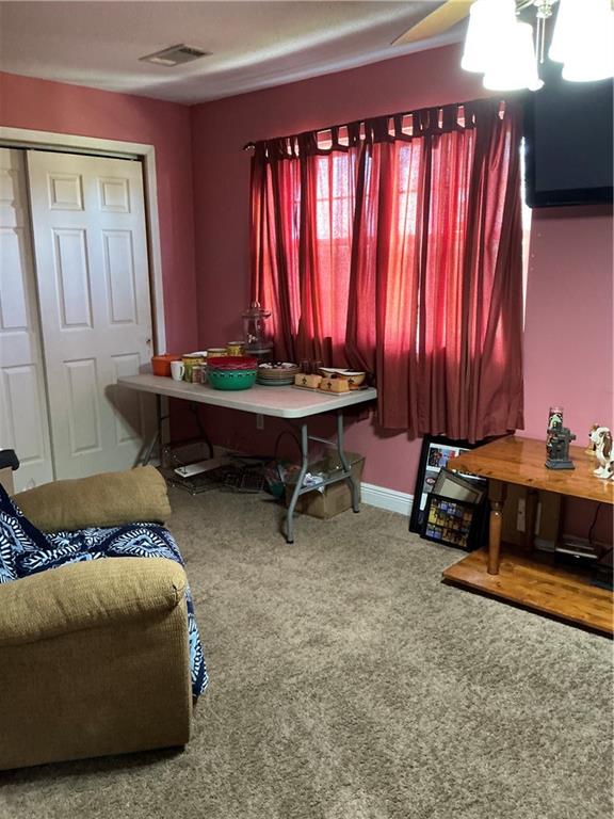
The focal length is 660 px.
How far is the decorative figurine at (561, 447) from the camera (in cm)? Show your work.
Opposite edges: (560, 425), (559, 470)
True span ~ 19.4 cm
Span in the image = sqrt((560 - 559)**2 + (470 - 425)**2) = 45 px
Distance = focal length * true span / span in the image = 660 * 19.4 / 45 = 284.5 cm
